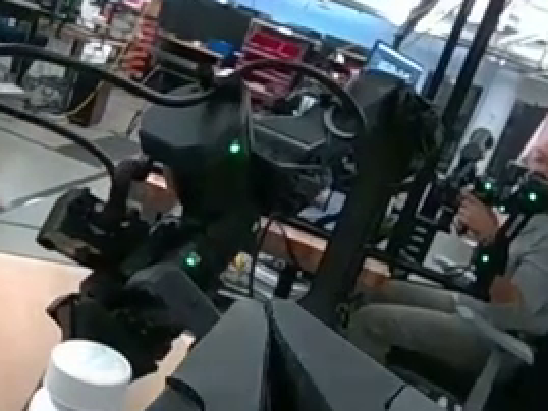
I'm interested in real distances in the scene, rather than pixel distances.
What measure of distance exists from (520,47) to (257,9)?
2044 millimetres

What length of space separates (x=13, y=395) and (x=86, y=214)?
13.8 centimetres

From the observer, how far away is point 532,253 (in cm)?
178.5

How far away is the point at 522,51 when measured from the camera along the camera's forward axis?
201.97 inches

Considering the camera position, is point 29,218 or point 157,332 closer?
point 157,332

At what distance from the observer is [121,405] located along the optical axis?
328 mm

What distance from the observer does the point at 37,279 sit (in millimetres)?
625

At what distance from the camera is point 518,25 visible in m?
5.080

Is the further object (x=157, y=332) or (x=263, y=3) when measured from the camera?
(x=263, y=3)

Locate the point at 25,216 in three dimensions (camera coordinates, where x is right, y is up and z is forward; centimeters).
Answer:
(-138.6, -6.2, 356.3)

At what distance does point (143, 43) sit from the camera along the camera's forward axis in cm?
547.0

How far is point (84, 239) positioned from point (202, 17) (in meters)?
5.277

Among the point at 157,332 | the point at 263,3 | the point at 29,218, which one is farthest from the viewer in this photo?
the point at 263,3

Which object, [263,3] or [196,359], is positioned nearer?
[196,359]

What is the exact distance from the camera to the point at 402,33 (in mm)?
5292

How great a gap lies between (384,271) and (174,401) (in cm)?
177.2

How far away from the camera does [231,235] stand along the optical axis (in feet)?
1.402

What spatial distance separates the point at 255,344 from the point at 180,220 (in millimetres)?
354

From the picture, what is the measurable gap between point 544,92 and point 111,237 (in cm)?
530.8

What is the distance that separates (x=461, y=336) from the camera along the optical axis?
1829mm

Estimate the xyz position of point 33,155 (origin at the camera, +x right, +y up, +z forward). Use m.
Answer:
(-1.762, 0.365, 4.698)

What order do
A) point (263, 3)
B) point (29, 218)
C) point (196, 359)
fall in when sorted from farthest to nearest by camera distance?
point (263, 3), point (29, 218), point (196, 359)

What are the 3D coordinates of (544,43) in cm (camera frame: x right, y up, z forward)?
(199.1, 119.8, 508.8)
